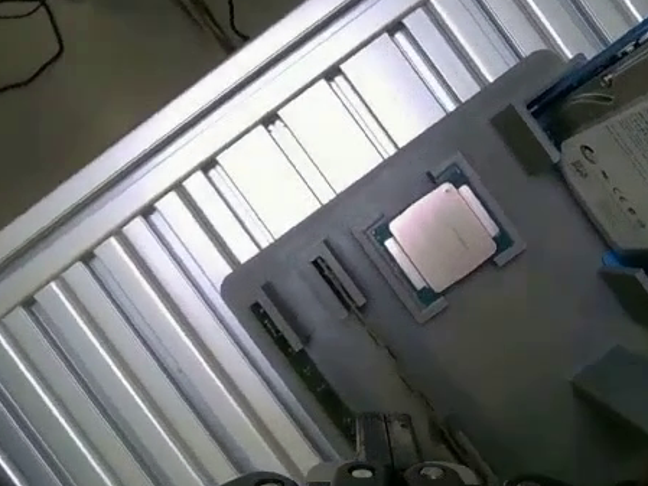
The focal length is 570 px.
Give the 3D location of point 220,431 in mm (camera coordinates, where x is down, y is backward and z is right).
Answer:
(99, -297, -54)

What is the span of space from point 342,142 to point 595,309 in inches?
6.03

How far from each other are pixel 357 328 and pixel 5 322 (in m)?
0.186

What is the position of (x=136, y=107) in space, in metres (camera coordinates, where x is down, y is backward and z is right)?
(-0.271, -1.152, -0.375)

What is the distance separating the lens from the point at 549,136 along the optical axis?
0.845 feet

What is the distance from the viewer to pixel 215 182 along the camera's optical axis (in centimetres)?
29.8

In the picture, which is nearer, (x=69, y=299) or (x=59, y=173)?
(x=69, y=299)

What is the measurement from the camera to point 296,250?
28.8 centimetres

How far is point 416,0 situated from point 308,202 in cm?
11.7

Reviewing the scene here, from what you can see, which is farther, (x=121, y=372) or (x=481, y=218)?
(x=121, y=372)

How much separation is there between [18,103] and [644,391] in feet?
4.140

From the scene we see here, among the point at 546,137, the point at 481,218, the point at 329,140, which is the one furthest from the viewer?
the point at 329,140

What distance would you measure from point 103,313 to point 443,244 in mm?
179

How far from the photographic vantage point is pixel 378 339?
284 millimetres

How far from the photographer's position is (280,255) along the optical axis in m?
0.288

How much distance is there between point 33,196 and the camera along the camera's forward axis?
116.7 cm

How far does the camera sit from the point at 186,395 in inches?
11.76

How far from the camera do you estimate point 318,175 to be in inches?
11.61

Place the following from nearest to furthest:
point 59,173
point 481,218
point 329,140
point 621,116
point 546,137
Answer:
point 621,116, point 546,137, point 481,218, point 329,140, point 59,173

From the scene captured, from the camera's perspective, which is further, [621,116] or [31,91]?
[31,91]

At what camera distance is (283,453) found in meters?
0.294

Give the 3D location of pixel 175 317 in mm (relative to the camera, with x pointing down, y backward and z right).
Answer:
(39, -298, -77)

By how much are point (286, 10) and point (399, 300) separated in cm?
94.8
